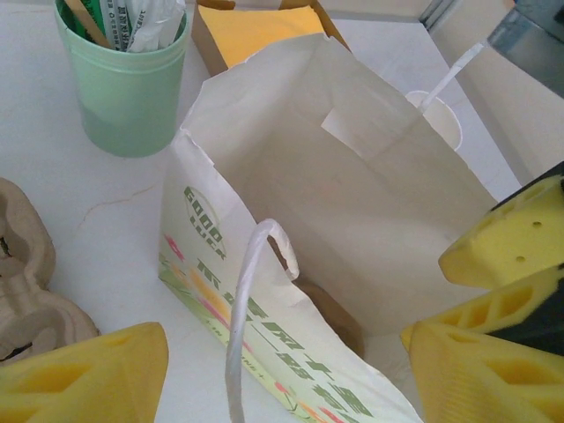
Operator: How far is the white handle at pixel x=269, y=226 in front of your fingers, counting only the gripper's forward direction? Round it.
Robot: The white handle at pixel x=269, y=226: 5 cm.
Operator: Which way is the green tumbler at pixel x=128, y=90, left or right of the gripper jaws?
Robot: Left, I think.
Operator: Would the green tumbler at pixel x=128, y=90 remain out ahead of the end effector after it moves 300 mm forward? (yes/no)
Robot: no
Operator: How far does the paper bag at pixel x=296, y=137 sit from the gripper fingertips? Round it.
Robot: That's about 18 cm.
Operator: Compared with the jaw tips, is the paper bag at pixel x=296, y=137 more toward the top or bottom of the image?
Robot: The paper bag at pixel x=296, y=137 is nearer the top of the image than the jaw tips.
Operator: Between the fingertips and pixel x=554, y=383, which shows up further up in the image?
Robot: In the image, the fingertips appear further up.
